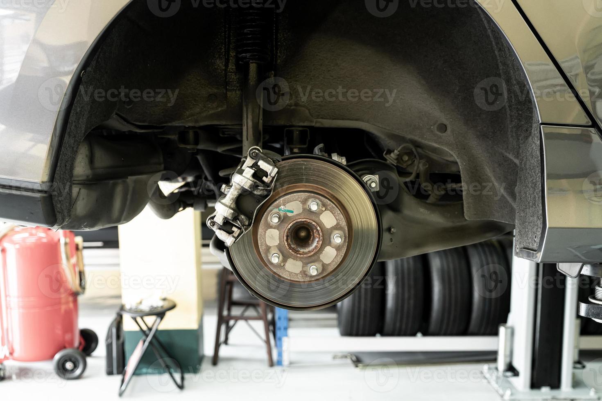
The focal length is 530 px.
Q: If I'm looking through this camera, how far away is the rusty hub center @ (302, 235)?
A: 99.3 centimetres
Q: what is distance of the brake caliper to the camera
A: 97.4 centimetres
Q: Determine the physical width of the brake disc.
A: 28.7 centimetres
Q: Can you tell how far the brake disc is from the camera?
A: 99.2 centimetres
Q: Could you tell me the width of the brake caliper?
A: 7.7 centimetres
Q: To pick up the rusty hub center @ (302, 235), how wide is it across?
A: 17.4 centimetres
